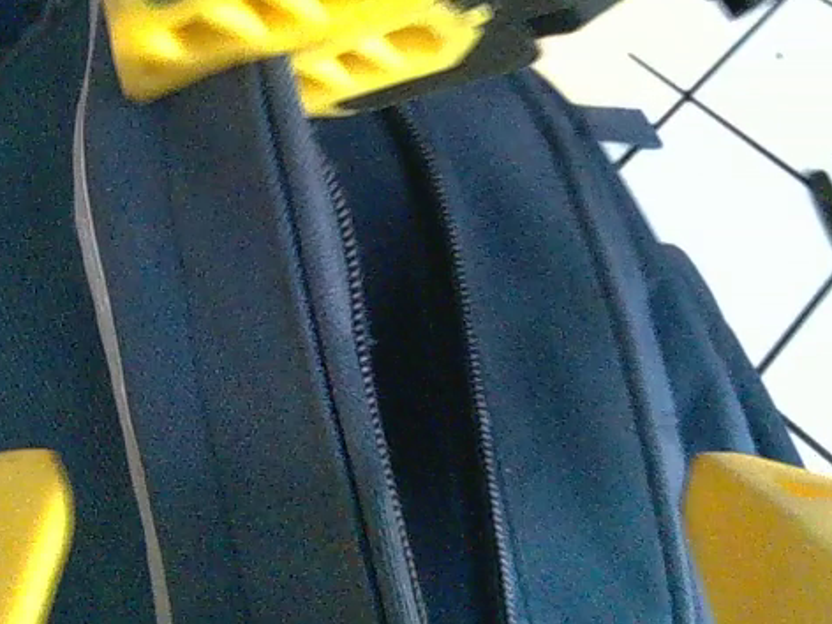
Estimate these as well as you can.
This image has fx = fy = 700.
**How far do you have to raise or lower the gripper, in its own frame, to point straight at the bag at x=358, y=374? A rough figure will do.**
Up by 9 millimeters

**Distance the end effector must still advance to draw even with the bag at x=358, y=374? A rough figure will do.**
13 millimeters

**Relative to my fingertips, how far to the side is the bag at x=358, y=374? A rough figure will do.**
Left by 2 millimeters

